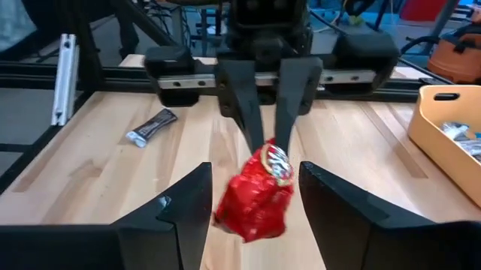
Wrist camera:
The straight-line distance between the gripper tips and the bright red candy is 1.8cm.
